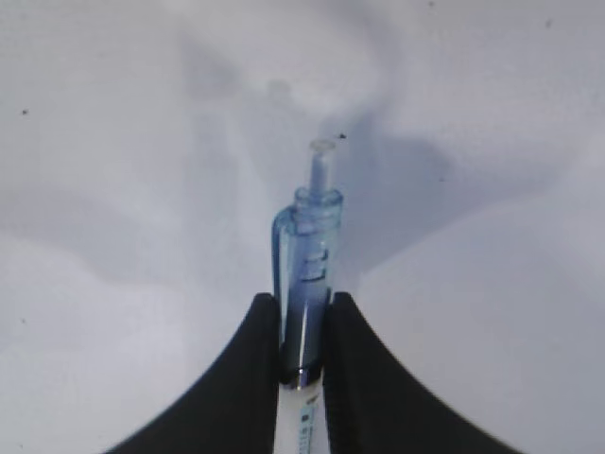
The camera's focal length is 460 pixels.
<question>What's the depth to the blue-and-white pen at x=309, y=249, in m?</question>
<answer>about 0.10 m</answer>
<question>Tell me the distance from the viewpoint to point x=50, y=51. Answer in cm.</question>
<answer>about 12 cm</answer>
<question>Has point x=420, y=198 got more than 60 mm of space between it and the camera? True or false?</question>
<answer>true</answer>
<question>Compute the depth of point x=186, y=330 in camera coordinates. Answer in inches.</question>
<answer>about 6 in</answer>
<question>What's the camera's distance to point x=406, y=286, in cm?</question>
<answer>about 14 cm</answer>
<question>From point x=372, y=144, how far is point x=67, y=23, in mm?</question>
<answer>about 82 mm</answer>
